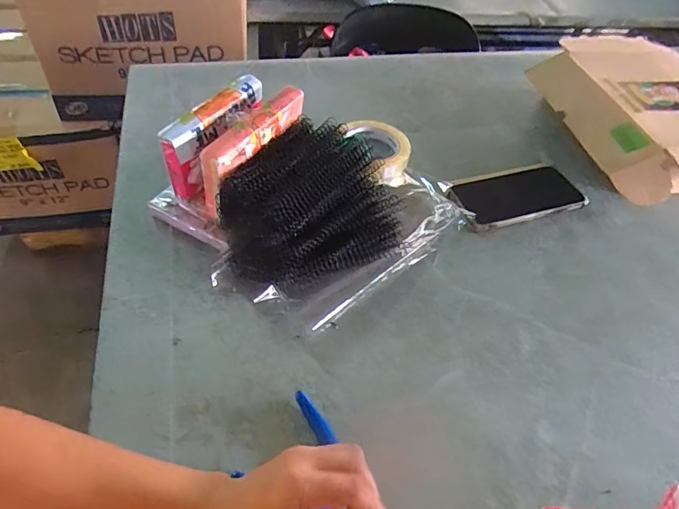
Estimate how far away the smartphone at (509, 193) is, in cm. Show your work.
Opposite edges: (447, 189), (588, 203)
Real size across the line of sight: about 18.1 cm
Apparent size = sqrt((588 - 447)^2 + (203 - 189)^2) = 142 px
Focal length: about 470 px
Depth = focal length * real size / apparent size = 470 * 18.1 / 142 = 59.9 cm
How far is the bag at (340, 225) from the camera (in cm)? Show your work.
Opposite edges: (210, 283), (387, 141)
Real size across the line of sight: about 24.8 cm
Apparent size = sqrt((387 - 210)^2 + (283 - 141)^2) = 227 px
Depth = focal length * real size / apparent size = 470 * 24.8 / 227 = 51.3 cm
